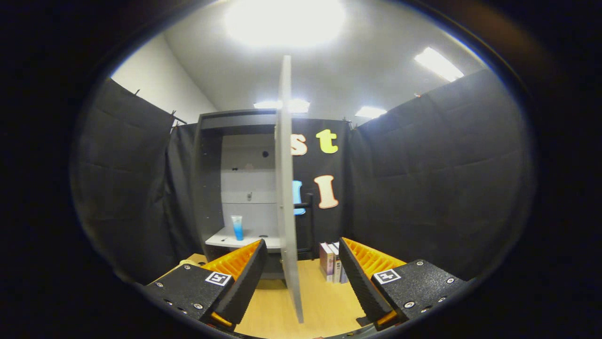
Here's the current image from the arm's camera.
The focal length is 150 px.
Q1. Depth check: is the blue-and-white tube located at column 237, row 227 in front of the point at column 346, row 142 from the camera's point of view?
A1. yes

Q2. From where the camera stands, is the point at column 272, row 76 or the point at column 412, row 111 closer?
A2. the point at column 412, row 111

Q3. What distance separates the point at column 256, row 71 from the camera in meters? No need to be exact.
A3. about 1.9 meters

